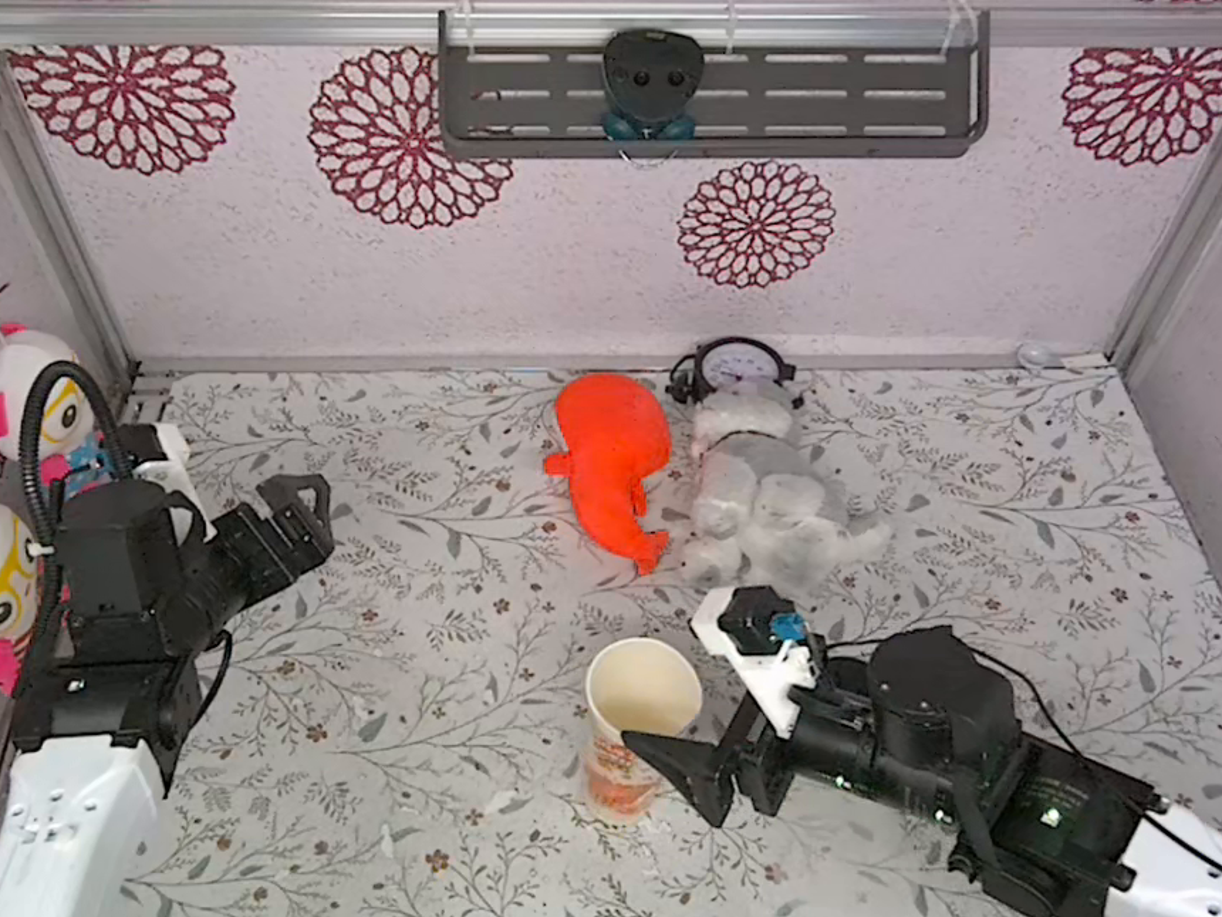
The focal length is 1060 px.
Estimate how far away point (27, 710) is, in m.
0.557
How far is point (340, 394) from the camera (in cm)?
121.7
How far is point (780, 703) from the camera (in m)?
0.614
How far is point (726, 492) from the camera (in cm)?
97.1
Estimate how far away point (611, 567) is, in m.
1.056
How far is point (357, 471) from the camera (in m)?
1.143
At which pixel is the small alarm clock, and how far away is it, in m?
(718, 361), 1.216 m
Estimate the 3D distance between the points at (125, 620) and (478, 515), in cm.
53.1
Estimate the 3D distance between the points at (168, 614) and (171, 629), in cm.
1.1
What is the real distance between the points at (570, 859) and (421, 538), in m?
0.363
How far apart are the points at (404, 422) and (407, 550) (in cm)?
17.4
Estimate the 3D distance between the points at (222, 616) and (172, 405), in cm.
59.8
